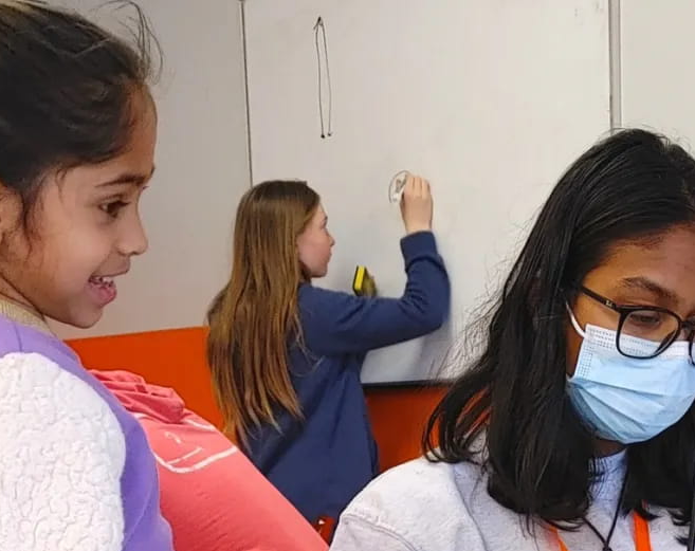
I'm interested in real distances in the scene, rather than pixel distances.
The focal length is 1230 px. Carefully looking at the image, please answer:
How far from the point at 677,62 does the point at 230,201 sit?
1.46 meters

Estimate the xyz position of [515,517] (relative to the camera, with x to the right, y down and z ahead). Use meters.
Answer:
(0.16, 0.23, 1.20)

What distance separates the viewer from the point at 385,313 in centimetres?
284

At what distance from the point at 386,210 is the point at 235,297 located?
1.39 ft

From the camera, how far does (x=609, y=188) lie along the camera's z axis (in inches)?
48.1

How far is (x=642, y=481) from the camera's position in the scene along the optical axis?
4.22 ft

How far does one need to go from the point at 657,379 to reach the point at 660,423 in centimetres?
5

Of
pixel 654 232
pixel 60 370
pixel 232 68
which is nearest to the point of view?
pixel 60 370

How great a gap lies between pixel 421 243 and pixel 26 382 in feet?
6.60

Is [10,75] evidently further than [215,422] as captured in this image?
No

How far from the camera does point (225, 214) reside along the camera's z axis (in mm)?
3502

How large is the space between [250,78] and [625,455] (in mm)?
2251

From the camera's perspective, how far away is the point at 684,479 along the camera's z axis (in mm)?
1309

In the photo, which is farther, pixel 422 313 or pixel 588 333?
pixel 422 313

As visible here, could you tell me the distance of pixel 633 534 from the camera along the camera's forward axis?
1.25 metres

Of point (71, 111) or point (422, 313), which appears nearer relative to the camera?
point (71, 111)

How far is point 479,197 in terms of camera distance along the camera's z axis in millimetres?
2791

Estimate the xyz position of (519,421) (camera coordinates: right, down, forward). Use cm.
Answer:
(17, 14, 121)

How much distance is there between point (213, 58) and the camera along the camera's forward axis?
138 inches

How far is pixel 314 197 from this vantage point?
119 inches

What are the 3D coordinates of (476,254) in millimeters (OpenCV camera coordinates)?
(293, -48, 2808)

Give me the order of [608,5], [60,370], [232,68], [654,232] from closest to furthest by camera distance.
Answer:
[60,370], [654,232], [608,5], [232,68]

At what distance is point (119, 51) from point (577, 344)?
0.54m
